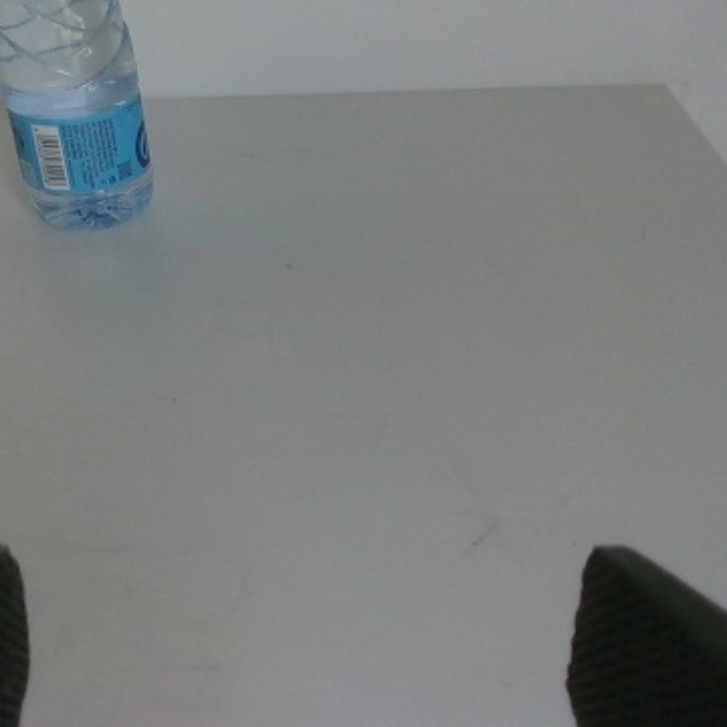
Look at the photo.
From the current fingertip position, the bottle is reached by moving 9.5 cm left, 6.1 cm up and 33.8 cm forward.
